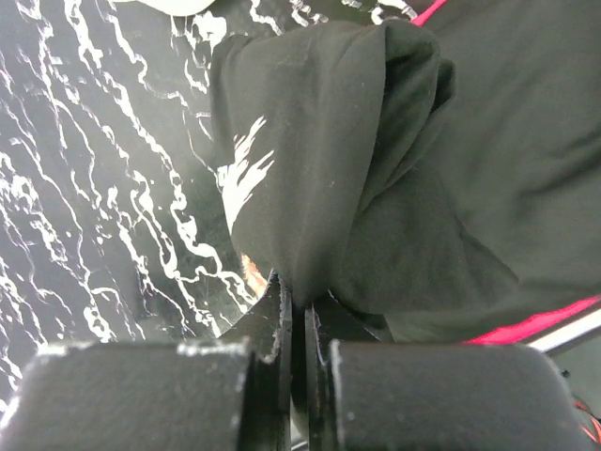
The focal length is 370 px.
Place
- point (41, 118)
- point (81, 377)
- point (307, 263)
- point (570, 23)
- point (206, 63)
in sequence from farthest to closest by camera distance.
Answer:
point (41, 118) → point (206, 63) → point (570, 23) → point (307, 263) → point (81, 377)

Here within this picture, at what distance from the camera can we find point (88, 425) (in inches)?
1.17

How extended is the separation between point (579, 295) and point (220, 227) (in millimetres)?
293

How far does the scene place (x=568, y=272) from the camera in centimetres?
21.4

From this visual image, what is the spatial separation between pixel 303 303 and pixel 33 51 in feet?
1.689

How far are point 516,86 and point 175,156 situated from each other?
306 mm

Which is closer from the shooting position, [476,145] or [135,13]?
[476,145]

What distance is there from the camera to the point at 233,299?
36.5cm

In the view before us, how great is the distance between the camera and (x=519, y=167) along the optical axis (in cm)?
21.9

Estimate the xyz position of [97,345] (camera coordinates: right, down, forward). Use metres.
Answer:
(-0.020, 0.011, 0.035)

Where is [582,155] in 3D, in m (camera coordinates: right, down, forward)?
(0.160, -0.042, 0.208)

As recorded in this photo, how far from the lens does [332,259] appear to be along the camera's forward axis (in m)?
0.119

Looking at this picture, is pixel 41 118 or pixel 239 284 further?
pixel 41 118

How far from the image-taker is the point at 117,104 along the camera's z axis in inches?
15.72

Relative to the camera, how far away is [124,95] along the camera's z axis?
396 mm

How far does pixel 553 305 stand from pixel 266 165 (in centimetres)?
20.1

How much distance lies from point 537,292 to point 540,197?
0.058 metres

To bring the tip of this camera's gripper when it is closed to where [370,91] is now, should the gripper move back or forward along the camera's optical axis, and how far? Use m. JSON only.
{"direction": "back", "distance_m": 0.024}

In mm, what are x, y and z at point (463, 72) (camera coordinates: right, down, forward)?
(92, -91, 211)

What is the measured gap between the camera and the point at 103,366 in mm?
33

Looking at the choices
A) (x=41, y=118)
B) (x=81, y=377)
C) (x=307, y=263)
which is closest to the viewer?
(x=81, y=377)

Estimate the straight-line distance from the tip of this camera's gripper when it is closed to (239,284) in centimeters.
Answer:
22.4

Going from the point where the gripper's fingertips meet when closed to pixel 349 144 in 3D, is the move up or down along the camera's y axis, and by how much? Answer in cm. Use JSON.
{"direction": "up", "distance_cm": 4.9}

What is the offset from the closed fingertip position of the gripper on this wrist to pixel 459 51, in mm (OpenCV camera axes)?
(91, -121, 59)

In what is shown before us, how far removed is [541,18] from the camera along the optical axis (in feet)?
0.649

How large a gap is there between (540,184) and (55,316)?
516mm

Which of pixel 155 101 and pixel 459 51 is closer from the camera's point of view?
pixel 459 51
